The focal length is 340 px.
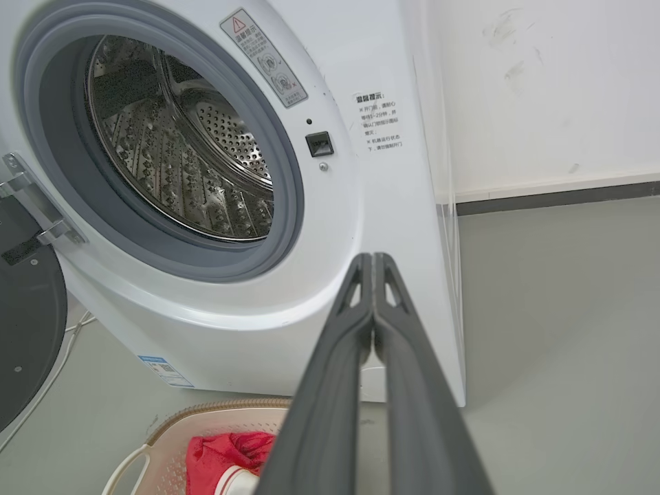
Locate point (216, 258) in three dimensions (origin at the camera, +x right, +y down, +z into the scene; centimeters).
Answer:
(-16.6, 1.5, 51.6)

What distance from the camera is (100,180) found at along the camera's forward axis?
0.499 m

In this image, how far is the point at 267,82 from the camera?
0.977 feet

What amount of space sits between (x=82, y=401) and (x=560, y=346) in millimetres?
1087

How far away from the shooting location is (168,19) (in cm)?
28.8

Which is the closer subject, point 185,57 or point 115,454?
point 185,57

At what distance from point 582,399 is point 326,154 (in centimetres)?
54.7

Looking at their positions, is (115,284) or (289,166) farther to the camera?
(115,284)

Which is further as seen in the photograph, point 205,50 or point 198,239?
point 198,239

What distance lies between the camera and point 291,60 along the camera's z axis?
0.914 ft

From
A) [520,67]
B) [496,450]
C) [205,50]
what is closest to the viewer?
[205,50]

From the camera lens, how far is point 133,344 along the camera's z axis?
0.666 meters

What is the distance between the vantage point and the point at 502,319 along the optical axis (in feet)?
2.134

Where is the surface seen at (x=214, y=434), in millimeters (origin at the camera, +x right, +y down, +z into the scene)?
(-183, 296, 554)

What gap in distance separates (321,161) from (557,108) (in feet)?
2.303

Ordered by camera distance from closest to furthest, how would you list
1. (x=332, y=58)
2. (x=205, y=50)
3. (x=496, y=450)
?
(x=332, y=58), (x=205, y=50), (x=496, y=450)

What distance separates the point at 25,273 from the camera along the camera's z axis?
47.5 centimetres

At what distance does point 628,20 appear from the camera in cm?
58.0

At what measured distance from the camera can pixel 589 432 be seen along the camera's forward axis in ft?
1.477

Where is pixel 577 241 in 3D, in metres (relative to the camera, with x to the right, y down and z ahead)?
(0.584, -0.014, 0.733)

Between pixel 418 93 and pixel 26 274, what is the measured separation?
542 millimetres

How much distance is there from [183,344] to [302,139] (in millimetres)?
454

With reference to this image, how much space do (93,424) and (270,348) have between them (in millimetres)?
563
